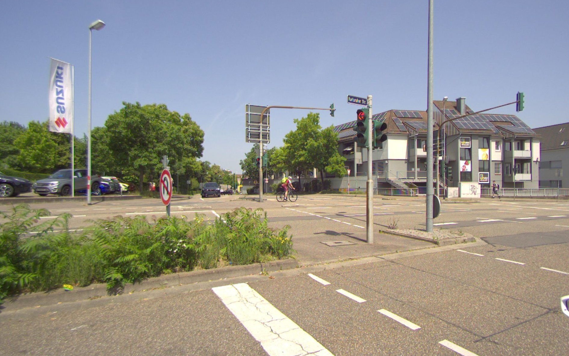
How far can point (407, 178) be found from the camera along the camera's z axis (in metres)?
38.0

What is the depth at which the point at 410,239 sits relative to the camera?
7.50 m

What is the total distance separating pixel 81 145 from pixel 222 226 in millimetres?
78807

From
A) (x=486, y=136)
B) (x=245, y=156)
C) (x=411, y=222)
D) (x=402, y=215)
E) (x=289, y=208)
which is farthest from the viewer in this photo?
(x=245, y=156)

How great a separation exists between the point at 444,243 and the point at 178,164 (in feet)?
104

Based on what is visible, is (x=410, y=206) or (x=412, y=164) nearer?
(x=410, y=206)

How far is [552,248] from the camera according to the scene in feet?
22.7

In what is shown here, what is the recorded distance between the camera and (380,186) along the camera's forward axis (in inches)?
1505

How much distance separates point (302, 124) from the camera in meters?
42.9

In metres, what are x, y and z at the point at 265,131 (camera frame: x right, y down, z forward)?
(-1.29, -3.02, 19.98)

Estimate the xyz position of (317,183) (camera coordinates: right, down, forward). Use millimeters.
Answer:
(5363, 890, 48485)

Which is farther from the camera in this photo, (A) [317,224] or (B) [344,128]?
(B) [344,128]

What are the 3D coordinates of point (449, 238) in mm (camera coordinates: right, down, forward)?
(4143, 1473, 7429)

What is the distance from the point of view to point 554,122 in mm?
54473

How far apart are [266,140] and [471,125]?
32.1 m

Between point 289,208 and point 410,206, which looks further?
point 410,206

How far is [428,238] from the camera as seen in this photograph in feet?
24.2

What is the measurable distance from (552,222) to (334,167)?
94.7 ft

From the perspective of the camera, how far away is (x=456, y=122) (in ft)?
128

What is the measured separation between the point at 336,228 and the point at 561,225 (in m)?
8.38

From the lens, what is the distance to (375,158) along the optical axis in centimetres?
4097

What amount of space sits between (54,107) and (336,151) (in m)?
32.9

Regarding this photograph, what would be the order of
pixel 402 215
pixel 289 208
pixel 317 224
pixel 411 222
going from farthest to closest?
1. pixel 289 208
2. pixel 402 215
3. pixel 411 222
4. pixel 317 224
